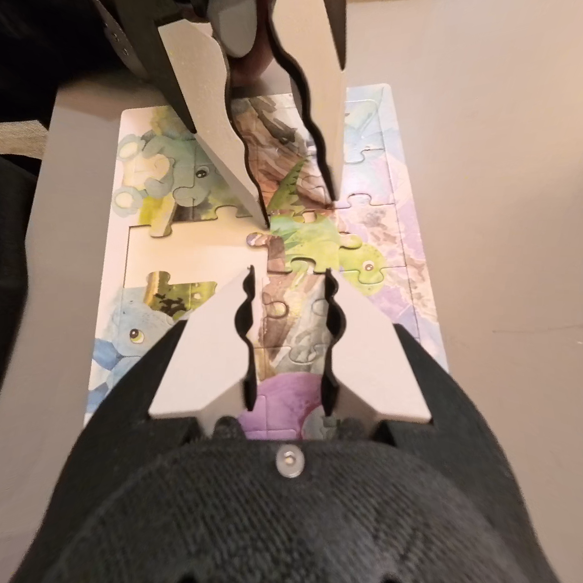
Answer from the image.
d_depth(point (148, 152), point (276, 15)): 3.1 inches
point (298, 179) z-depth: 7.0 inches
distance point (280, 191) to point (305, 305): 3.4 inches
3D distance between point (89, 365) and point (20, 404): 1.8 inches
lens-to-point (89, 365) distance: 6.1 inches
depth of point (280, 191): 7.0 inches
